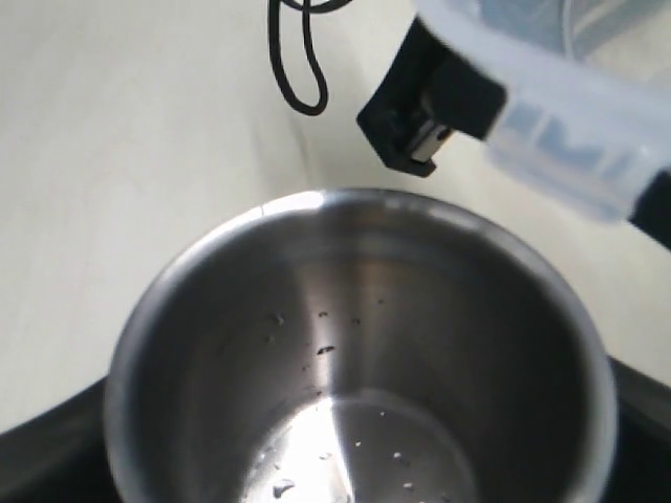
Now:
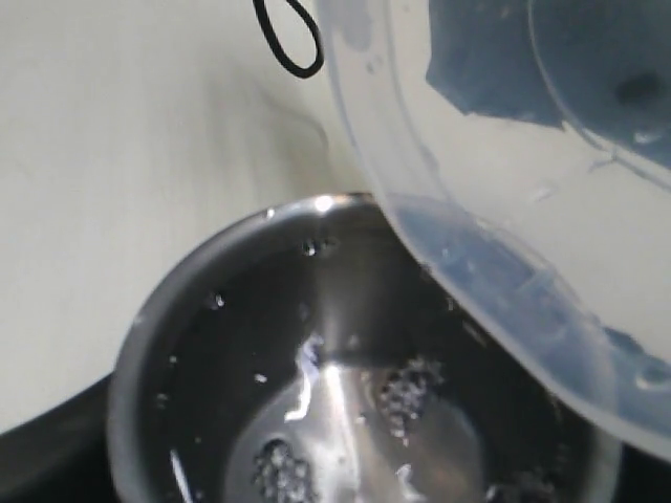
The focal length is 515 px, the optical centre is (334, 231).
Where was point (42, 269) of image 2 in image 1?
[145, 273]
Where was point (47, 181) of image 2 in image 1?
[148, 194]
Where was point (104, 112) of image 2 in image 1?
[197, 135]
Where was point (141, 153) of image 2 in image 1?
[230, 176]
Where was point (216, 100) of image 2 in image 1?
[297, 133]
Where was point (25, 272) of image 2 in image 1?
[131, 274]
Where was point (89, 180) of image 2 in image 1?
[185, 196]
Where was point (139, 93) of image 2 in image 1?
[228, 121]
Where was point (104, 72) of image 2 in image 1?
[196, 98]
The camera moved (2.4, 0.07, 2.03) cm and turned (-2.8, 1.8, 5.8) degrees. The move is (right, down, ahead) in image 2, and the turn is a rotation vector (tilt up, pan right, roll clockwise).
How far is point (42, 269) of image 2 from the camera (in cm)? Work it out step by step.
Same point in image 1: (145, 273)
Lens distortion: small
Without the rotation = (145, 273) rotated by (2.8, -1.8, -5.8) degrees = (131, 268)
Parallax in x = 131 − 42 = 89 px
Pixels from centre = 131 − 334 = -203 px
Depth = (focal length × move right − pixels from centre × move ahead) / parallax = (515 × 2.4 − (-203) × 2.03) / 89 = (1236 − (-412.09)) / 89 = 1648.09 / 89 = 18.5 cm
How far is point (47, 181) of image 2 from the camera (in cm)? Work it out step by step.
Same point in image 1: (148, 194)
Lens distortion: small
Without the rotation = (148, 194) rotated by (2.8, -1.8, -5.8) degrees = (125, 188)
Parallax in x = 125 − 47 = 78 px
Pixels from centre = 125 − 334 = -209 px
Depth = (focal length × move right − pixels from centre × move ahead) / parallax = (515 × 2.4 − (-209) × 2.03) / 78 = (1236 − (-424.27)) / 78 = 1660.27 / 78 = 21.3 cm
